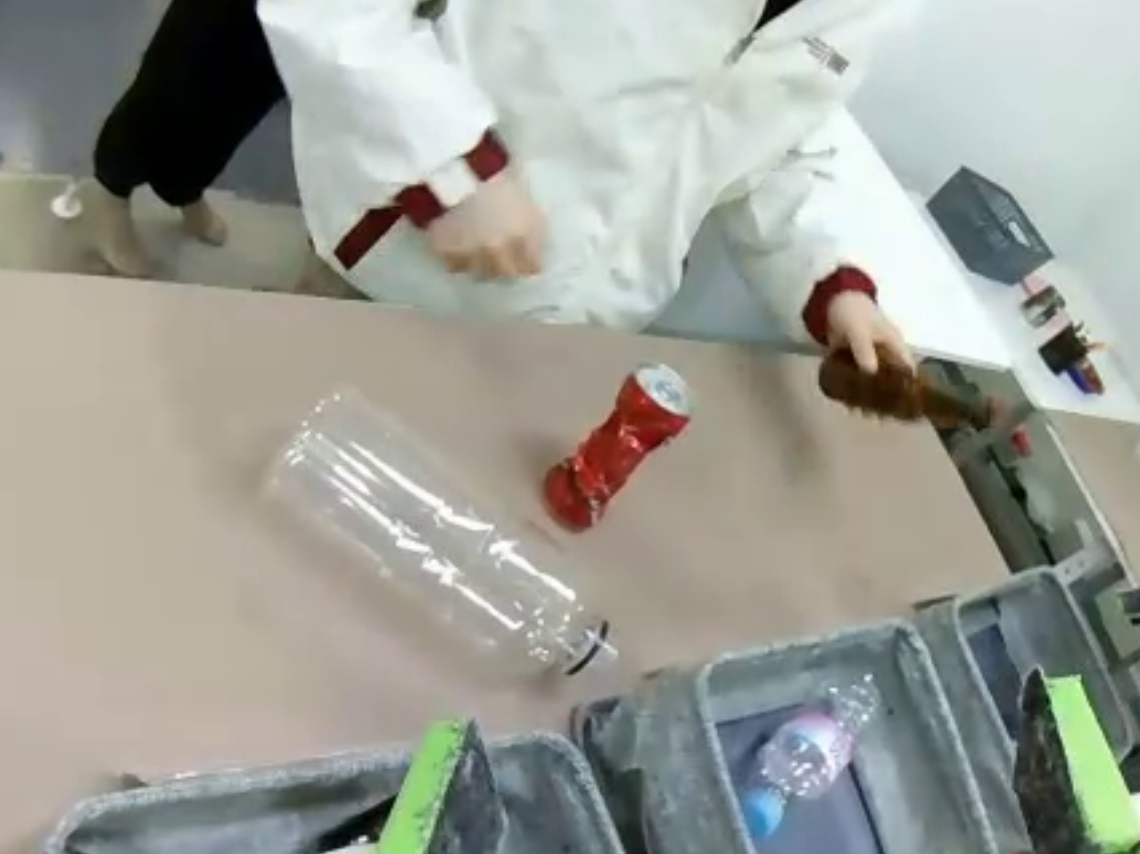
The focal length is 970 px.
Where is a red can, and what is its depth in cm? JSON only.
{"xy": [616, 451], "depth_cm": 65.5}
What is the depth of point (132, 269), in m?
1.641
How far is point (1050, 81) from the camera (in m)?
2.242
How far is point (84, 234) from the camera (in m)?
1.629
